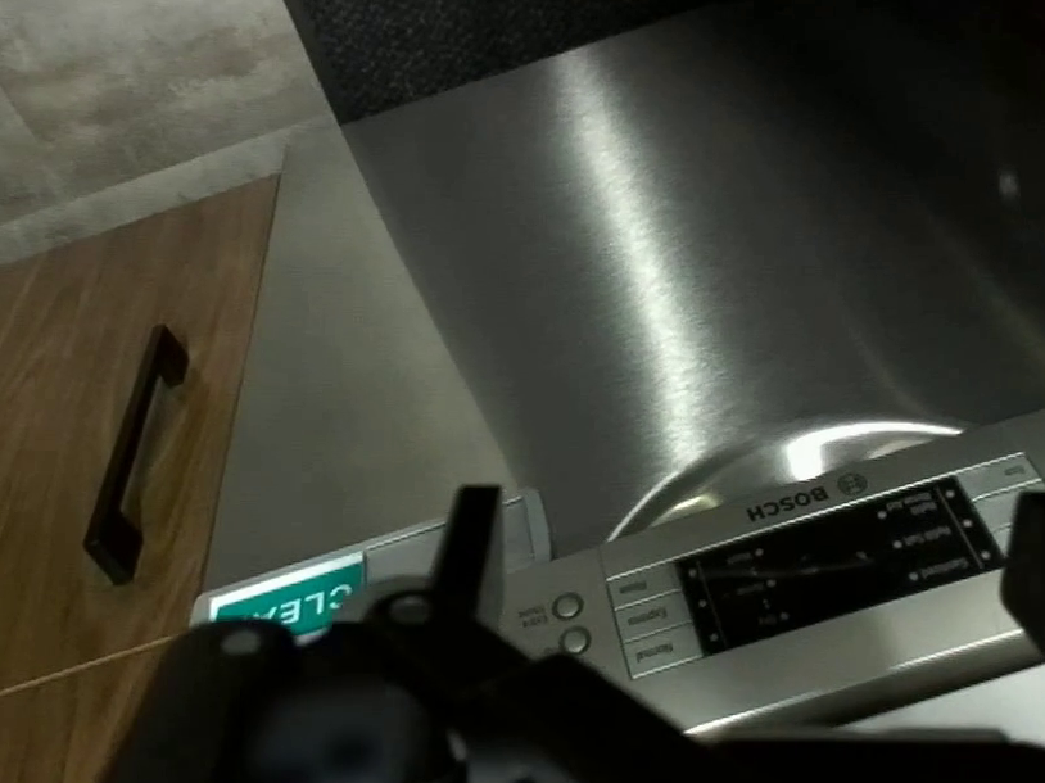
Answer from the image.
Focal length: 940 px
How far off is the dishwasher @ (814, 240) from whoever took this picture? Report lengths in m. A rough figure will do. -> I'd estimate 0.56 m.
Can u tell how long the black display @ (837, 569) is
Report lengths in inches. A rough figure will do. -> Around 5 in, longest side.
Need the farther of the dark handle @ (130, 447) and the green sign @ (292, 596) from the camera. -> The dark handle is farther.
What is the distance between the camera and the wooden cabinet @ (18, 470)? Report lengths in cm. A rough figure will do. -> Roughly 64 cm from the viewpoint.
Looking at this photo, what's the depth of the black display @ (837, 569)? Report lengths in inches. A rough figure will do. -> Close to 15 in.
